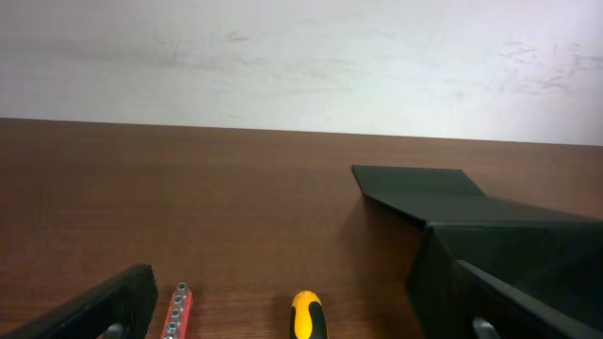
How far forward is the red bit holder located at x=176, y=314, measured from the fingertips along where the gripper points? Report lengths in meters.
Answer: 0.098 meters.
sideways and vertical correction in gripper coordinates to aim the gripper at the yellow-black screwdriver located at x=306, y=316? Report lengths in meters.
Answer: Right 0.004 meters / down 0.136 meters.
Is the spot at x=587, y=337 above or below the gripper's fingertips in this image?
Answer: Below.
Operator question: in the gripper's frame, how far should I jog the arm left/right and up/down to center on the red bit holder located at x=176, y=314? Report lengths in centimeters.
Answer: Left 10.2 centimeters / down 14.0 centimeters.
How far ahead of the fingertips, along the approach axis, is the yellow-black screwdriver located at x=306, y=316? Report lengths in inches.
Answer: 3.7 inches.
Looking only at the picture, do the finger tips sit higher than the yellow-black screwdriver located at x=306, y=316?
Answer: Yes.
